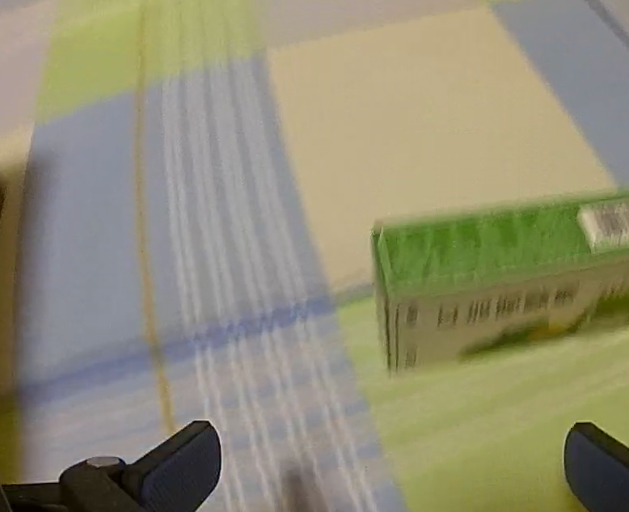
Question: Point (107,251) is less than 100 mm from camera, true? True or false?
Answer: False.

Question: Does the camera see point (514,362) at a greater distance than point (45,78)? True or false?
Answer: False.

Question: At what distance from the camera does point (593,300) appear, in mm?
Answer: 195

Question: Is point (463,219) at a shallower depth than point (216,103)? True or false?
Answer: True.

